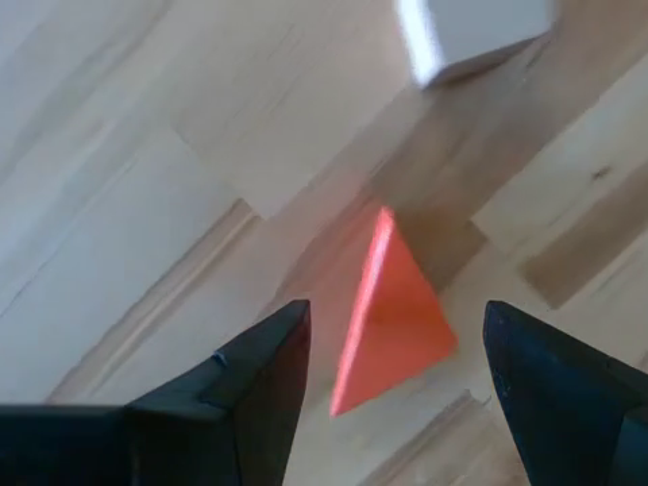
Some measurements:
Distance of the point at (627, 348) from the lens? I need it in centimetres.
13.7
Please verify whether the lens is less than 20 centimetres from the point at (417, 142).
yes
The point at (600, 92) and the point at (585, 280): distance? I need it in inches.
2.3
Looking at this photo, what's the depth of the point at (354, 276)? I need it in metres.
0.139
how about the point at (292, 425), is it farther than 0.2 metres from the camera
no
